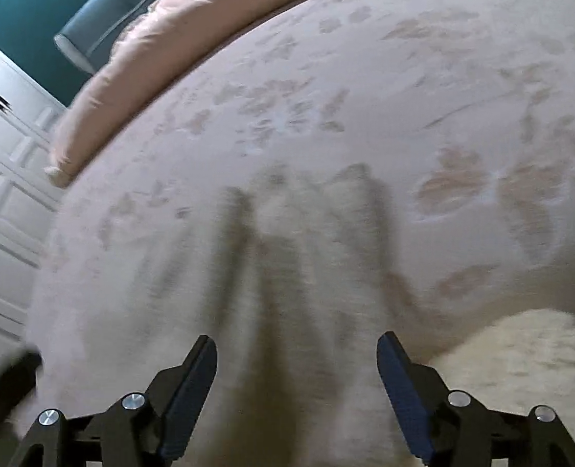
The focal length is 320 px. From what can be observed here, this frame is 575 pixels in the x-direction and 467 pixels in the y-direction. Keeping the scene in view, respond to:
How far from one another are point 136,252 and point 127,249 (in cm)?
3.4

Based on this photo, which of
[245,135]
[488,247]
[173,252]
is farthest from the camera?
[245,135]

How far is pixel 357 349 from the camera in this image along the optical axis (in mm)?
177

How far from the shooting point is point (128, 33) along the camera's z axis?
1.249 meters

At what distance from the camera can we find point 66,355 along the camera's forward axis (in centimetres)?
37.6

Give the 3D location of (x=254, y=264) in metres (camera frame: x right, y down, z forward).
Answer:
(-0.026, 0.025, 0.255)

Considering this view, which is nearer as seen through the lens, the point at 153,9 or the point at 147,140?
the point at 147,140

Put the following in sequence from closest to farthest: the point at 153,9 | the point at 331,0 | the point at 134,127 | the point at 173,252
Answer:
the point at 173,252
the point at 331,0
the point at 134,127
the point at 153,9

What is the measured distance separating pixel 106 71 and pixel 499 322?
106.5 centimetres

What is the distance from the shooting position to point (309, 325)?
0.666ft

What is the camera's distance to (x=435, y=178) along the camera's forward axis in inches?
8.14

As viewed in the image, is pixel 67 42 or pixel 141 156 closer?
pixel 141 156

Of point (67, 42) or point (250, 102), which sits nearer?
point (250, 102)

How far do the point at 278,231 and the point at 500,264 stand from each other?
17.1 cm

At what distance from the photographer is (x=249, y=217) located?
28.9 centimetres

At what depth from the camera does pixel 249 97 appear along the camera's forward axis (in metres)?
0.440

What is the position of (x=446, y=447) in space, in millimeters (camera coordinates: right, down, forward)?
(38, 50, 55)

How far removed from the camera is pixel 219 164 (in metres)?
0.378

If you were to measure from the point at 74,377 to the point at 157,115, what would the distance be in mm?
587

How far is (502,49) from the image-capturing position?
0.760 feet

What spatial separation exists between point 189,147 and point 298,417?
1.337 feet

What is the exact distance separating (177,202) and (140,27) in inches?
54.19

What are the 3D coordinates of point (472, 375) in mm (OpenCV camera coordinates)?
(98, 74, 134)
